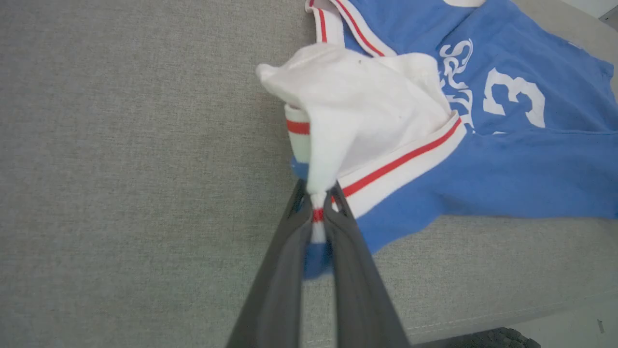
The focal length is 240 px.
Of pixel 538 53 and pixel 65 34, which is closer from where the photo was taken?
pixel 65 34

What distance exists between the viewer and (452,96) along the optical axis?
218mm

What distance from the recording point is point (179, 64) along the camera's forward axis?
165mm

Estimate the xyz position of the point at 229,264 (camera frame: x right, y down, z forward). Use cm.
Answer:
(-4.9, 6.2, 14.7)

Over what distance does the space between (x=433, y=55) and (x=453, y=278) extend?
0.199m

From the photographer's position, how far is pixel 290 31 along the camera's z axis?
0.636 ft

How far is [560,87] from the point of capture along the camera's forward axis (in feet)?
0.892

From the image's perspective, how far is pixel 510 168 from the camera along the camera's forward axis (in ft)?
0.729

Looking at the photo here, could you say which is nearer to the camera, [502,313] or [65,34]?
[65,34]

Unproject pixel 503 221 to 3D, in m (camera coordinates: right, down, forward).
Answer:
(0.172, 0.049, 0.204)

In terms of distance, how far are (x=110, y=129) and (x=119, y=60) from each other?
0.051 meters

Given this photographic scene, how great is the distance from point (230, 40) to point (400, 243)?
199 millimetres

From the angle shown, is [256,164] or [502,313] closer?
[256,164]

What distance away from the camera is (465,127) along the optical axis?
0.691 ft

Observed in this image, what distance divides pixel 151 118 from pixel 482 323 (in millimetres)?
288

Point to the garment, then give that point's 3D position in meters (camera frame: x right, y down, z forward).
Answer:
(506, 168), at (0.189, 0.003, 0.221)

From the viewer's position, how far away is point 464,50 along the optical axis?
0.769 feet

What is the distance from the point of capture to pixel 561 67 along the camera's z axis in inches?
10.79
